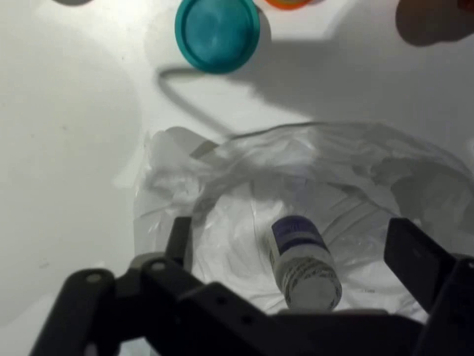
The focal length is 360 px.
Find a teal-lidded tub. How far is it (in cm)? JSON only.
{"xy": [217, 34], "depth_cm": 21.5}
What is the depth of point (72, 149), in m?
0.297
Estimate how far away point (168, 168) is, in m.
0.274
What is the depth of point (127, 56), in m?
0.271
